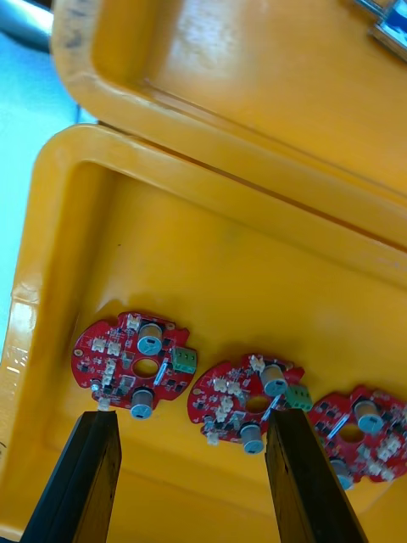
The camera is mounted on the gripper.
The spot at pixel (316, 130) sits 7 inches from the camera.
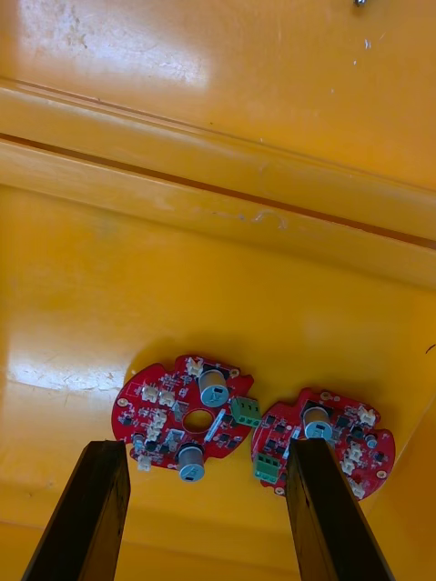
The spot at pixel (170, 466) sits 9 inches from the camera.
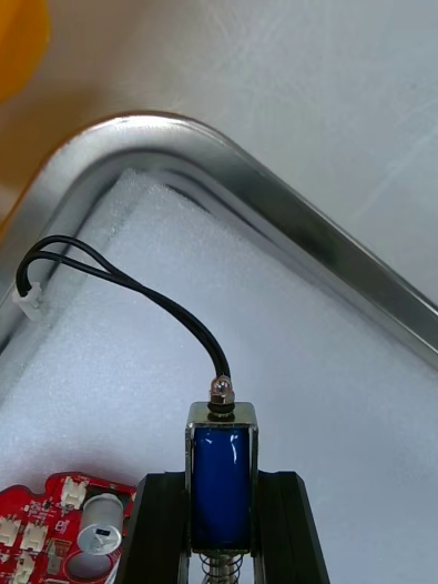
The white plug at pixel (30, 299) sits 6 inches from the camera.
